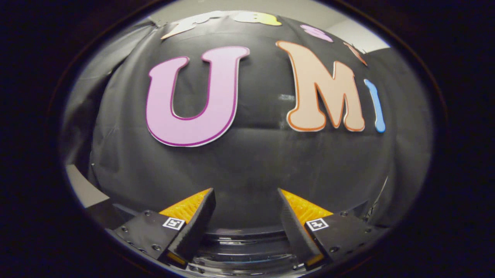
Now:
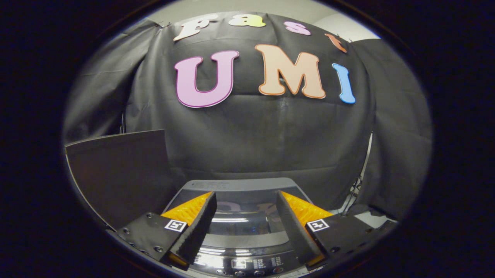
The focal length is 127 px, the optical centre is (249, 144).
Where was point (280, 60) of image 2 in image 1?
[315, 68]
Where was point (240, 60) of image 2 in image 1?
[250, 63]
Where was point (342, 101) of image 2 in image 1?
[377, 131]
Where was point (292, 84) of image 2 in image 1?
[333, 111]
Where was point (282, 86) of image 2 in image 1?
[322, 114]
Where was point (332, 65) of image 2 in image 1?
[364, 81]
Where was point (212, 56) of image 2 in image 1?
[203, 55]
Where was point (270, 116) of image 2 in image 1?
[299, 165]
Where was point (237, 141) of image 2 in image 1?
[242, 205]
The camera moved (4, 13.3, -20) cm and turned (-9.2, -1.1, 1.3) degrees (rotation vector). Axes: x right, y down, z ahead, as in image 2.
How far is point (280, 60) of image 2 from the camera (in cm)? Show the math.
Match in image 1: (315, 68)
Lens distortion: too large to triangulate
Depth ≈ 39.9 cm
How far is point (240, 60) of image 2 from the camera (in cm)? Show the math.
Match in image 1: (250, 63)
Lens distortion: too large to triangulate
Depth ≈ 40.5 cm
